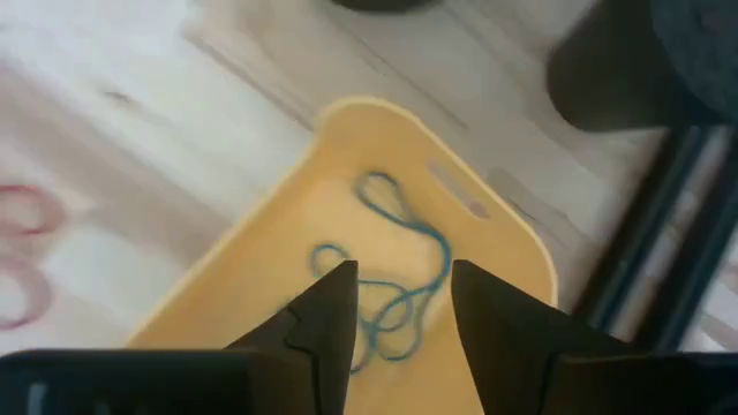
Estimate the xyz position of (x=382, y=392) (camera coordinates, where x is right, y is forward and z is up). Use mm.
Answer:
(7, 232, -113)

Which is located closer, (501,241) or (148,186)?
(501,241)

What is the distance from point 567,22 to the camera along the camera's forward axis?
11.37 inches

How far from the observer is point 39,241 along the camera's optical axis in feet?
0.683

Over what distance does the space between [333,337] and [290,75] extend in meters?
0.212

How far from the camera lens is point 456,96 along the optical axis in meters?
0.266

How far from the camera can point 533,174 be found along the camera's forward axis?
0.897ft

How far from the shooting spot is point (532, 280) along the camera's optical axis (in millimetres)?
188

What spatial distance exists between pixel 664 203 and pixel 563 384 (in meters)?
0.290

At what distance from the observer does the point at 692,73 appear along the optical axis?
7.49 inches

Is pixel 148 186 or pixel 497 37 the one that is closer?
pixel 148 186

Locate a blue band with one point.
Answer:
(445,257)

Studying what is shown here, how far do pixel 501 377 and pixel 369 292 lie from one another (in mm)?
167

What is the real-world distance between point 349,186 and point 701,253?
0.878 feet

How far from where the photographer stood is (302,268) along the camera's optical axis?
0.232 meters

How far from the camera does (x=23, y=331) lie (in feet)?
0.667

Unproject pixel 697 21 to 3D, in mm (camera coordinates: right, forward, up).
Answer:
(170, 193, 99)
